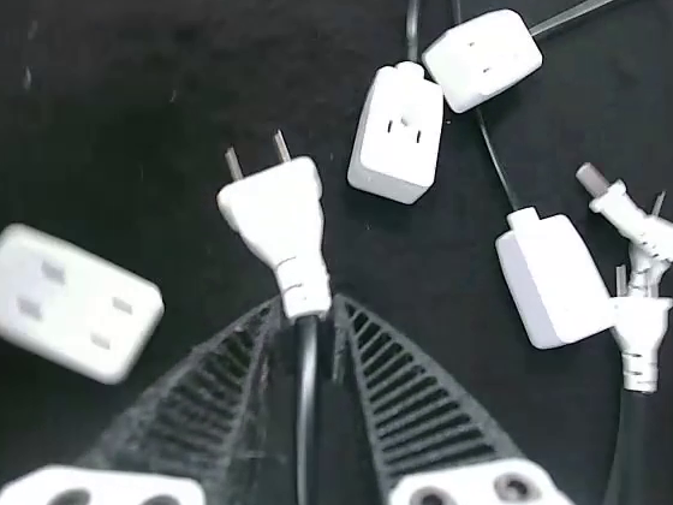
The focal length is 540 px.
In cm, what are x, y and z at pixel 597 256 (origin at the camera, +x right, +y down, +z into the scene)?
(11.3, 0.2, 23.5)

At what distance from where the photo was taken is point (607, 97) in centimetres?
25.6

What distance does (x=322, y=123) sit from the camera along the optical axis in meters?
0.212

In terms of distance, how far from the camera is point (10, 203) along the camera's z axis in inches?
6.95

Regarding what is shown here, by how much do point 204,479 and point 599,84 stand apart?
25.4 centimetres

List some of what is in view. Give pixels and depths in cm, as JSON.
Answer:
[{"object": "white two-prong plug", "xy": [275, 212], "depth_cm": 12.2}, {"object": "white socket", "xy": [397, 131], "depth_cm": 19.7}]

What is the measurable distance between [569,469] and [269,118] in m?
0.176

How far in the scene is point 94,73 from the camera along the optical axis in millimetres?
192

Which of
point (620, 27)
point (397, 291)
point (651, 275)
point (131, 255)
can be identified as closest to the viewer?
point (131, 255)

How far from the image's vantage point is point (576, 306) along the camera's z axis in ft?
0.670

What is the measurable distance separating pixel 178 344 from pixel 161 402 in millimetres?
93

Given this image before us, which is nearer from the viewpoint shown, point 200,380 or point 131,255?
point 200,380

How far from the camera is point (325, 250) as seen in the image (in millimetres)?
201

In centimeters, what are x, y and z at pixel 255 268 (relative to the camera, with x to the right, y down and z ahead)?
(-2.8, 0.6, 19.3)

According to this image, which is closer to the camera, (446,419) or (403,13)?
(446,419)

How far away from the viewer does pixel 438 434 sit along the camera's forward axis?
0.085 meters

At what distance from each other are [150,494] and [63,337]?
0.101 metres

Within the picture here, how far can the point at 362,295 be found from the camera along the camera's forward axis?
0.202 m
